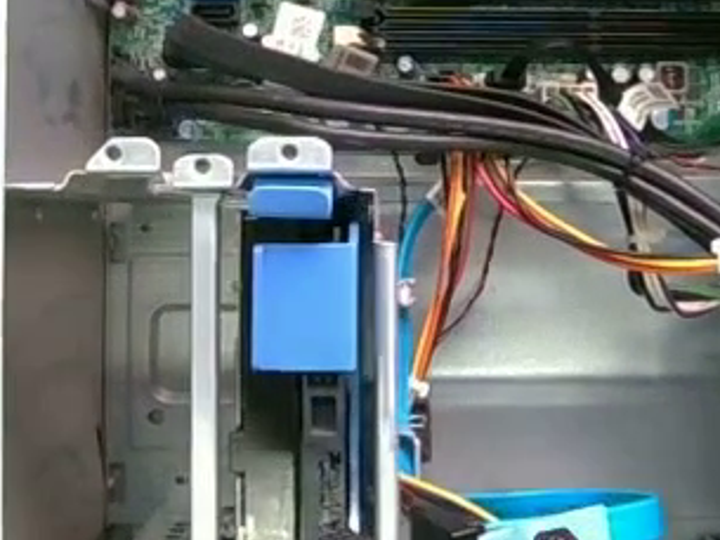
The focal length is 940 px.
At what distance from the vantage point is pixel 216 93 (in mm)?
268

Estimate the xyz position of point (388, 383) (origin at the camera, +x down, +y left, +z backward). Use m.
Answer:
(0.024, -0.006, -0.204)

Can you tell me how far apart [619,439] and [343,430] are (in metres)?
0.185

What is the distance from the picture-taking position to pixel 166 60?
31.0 centimetres

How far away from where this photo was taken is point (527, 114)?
27.1 centimetres

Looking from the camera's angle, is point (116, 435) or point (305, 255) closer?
point (305, 255)

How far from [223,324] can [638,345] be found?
7.85 inches

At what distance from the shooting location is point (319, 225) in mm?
198

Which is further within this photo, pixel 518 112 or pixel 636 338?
pixel 636 338

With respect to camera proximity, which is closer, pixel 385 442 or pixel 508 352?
pixel 385 442

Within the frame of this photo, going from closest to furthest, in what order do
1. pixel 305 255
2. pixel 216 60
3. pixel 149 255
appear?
pixel 305 255, pixel 216 60, pixel 149 255

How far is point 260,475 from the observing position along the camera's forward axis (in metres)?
0.200

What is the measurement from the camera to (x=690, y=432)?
35.2 centimetres

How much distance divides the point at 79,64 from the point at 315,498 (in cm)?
17.6

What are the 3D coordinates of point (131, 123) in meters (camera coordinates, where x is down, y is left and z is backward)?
(-0.052, 0.080, -0.328)

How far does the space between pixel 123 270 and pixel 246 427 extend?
166 millimetres

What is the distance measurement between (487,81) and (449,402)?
120mm

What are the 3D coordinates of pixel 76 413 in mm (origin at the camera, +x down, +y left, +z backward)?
(47, 93, -314)

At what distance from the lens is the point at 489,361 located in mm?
352

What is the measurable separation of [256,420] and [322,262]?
36 millimetres

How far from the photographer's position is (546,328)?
351 millimetres

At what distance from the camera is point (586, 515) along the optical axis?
6.73 inches

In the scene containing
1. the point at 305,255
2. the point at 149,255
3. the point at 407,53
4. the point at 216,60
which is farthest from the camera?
the point at 149,255
